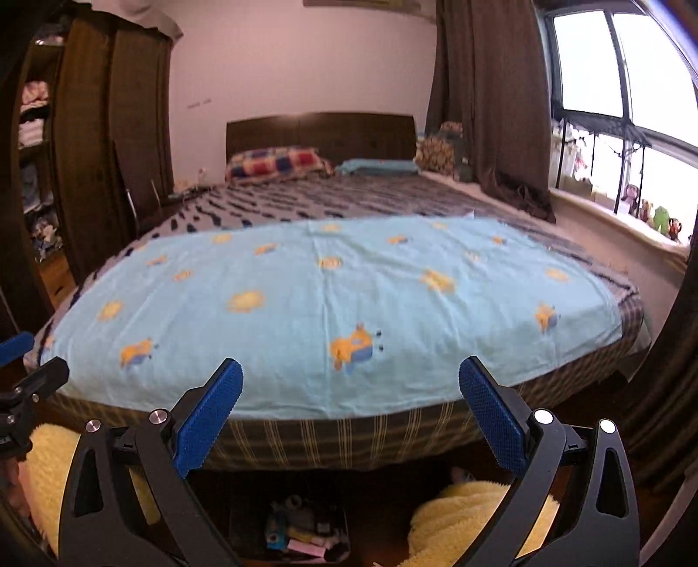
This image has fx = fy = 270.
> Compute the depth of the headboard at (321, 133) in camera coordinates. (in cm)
181.3 cm
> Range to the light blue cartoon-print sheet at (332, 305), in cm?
35.9 cm
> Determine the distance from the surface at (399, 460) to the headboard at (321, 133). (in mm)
2076 mm
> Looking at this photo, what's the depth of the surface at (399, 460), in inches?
13.2 in
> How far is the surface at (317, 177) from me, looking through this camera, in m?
1.589 m
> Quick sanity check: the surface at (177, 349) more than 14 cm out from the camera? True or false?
true
